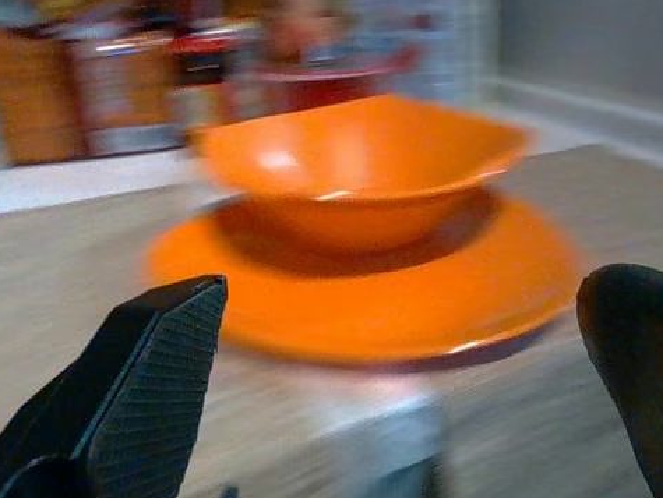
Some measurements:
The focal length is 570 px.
Question: Looking at this photo, is the point at x=102, y=148 farther from the camera than the point at x=112, y=466?
Answer: yes

Question: Is the gap between the camera and the point at x=504, y=343 smaller than 0.1 m?
Answer: no

Question: As seen in the photo, which lies farther from the camera: the point at x=53, y=339 or the point at x=191, y=69? Tell me briefly.
Answer: It's the point at x=191, y=69.

Question: Pick the nearer of the point at x=504, y=486 and the point at x=9, y=495. Tell me briefly.
Answer: The point at x=9, y=495 is in front.

Question: Using depth, how far is the point at x=102, y=148 from the point at x=53, y=339? I need it in meters. Tell me briefly.
Answer: Estimated: 0.319 m.

